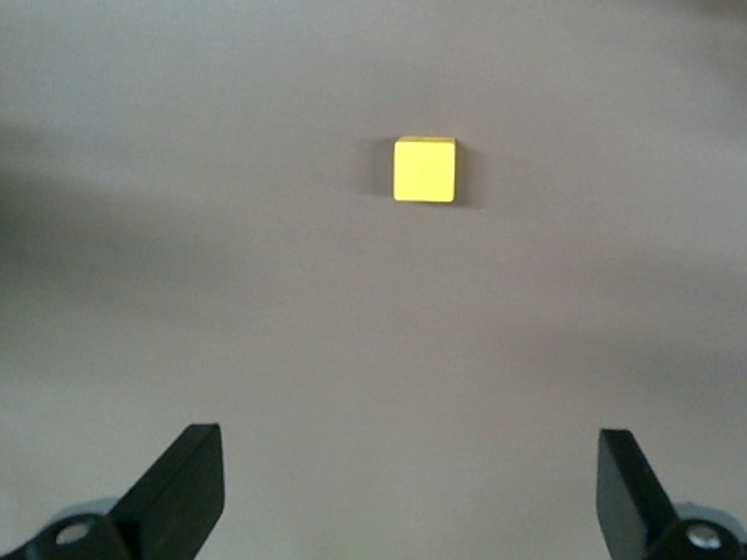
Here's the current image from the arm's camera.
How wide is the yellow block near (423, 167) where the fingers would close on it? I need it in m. Approximately 0.05m.
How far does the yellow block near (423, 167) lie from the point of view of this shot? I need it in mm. Looks like 528mm.
